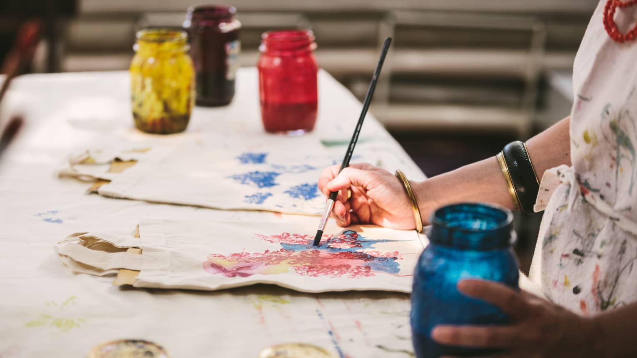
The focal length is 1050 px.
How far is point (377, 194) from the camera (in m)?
0.987
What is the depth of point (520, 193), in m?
0.998
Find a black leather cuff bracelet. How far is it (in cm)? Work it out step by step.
Position in the image: (521, 175)
Edges: (513, 141), (532, 212)
Apparent span = √((532 - 513)² + (212 - 141)²) = 73 px
True span ≈ 6.9 cm
Distance from the camera = focal length · true span / apparent span = 1050 · 6.9 / 73 = 99.2 cm
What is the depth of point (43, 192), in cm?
106.0
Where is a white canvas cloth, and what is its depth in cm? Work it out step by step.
Position in the image: (252, 255)
Edges: (58, 252), (417, 258)
Apparent span = √((417 - 58)² + (258 - 252)²) = 359 px
True span ≈ 30.9 cm
Distance from the camera = focal length · true span / apparent span = 1050 · 30.9 / 359 = 90.4 cm
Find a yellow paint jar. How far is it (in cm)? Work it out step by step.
Position in the image: (162, 81)
Edges: (162, 28), (162, 133)
Apparent span = 133 - 28 = 105 px
True span ≈ 12.3 cm
Distance from the camera = focal length · true span / apparent span = 1050 · 12.3 / 105 = 123.0 cm
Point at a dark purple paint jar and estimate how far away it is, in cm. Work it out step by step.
Position in the image: (214, 52)
Edges: (211, 5), (216, 104)
Apparent span = √((216 - 211)² + (104 - 5)²) = 99 px
True span ≈ 12.6 cm
Distance from the camera = focal length · true span / apparent span = 1050 · 12.6 / 99 = 133.6 cm
